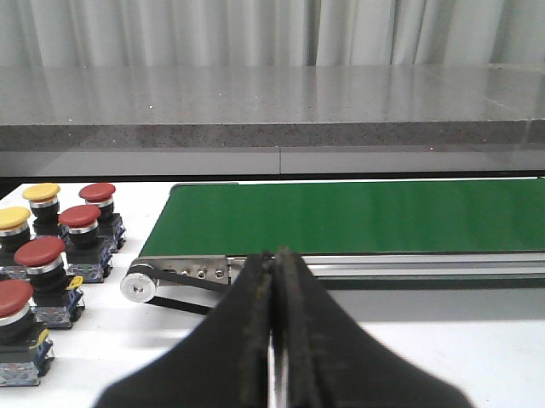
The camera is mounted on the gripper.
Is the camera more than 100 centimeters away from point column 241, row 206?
No
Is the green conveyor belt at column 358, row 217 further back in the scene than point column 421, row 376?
Yes
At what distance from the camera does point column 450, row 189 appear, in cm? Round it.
46 centimeters
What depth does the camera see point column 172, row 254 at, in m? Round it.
0.35 meters
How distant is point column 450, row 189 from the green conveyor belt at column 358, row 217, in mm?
126 millimeters
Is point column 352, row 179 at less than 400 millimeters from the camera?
No
